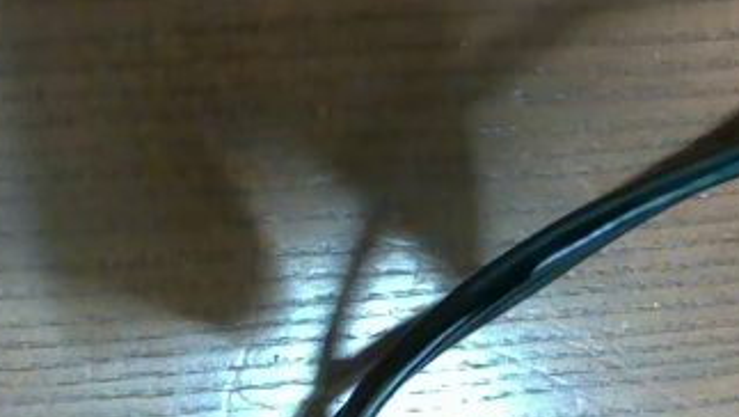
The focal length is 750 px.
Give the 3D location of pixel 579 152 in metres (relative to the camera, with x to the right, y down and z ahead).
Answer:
(0.032, -0.008, 0.111)

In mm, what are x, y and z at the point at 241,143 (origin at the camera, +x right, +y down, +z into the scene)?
(-18, -9, 105)

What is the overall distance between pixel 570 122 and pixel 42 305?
0.268ft

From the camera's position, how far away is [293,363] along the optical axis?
11.6cm

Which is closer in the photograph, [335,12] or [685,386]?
[335,12]

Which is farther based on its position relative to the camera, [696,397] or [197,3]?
[696,397]

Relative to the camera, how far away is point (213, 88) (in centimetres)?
10.3

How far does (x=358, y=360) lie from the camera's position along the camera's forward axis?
0.117 m

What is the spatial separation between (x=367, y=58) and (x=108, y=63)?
0.034 metres

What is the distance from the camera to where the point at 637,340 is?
0.398ft

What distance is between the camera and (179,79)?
0.102 metres

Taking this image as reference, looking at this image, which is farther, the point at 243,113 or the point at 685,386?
the point at 685,386

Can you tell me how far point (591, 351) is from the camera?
121 mm

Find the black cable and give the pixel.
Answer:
[634, 200]

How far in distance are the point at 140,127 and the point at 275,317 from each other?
0.112ft

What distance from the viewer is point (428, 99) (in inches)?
4.17

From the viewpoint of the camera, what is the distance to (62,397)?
4.50 inches

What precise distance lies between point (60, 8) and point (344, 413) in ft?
0.235
